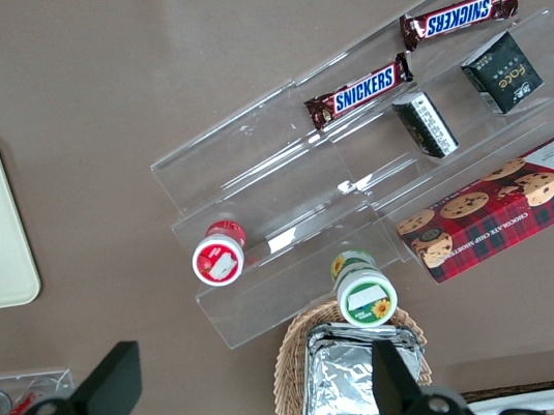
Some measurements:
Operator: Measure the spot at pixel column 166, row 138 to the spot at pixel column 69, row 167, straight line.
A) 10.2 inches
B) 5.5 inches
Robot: B
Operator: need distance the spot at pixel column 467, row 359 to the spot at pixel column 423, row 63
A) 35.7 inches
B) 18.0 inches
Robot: B
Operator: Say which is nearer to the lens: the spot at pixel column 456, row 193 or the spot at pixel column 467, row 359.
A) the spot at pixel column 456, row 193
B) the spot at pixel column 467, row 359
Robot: A
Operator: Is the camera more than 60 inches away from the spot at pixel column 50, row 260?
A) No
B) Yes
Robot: A
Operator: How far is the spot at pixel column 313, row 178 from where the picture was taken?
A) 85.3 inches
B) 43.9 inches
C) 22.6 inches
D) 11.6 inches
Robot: C
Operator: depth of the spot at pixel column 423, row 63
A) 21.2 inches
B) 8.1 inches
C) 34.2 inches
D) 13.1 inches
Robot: A
